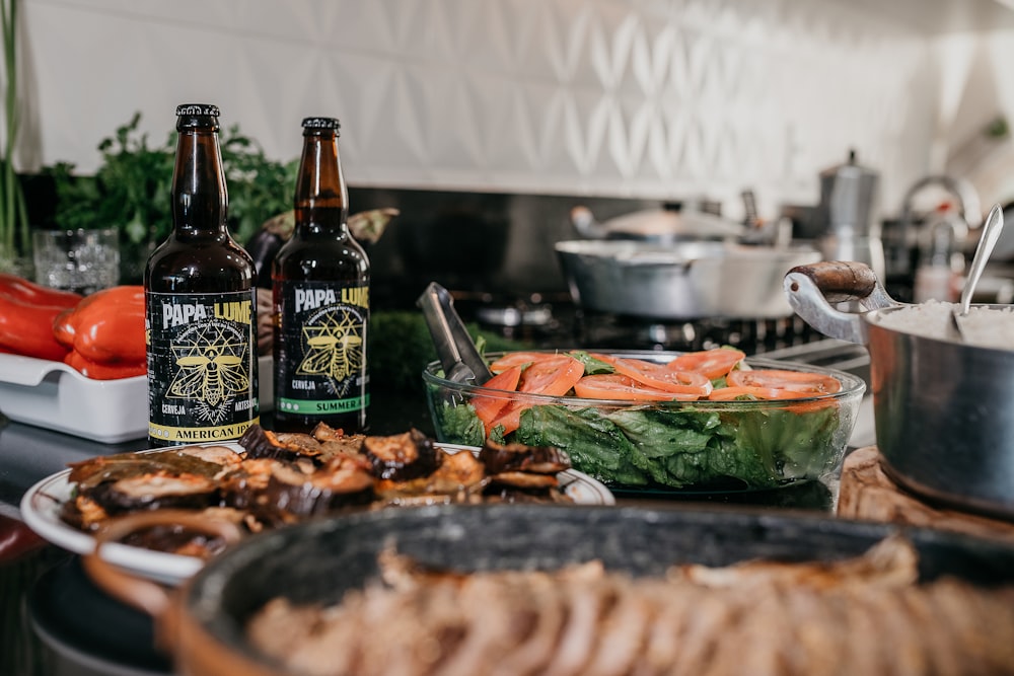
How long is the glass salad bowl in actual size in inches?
10.4 inches
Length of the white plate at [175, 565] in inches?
11.3 inches
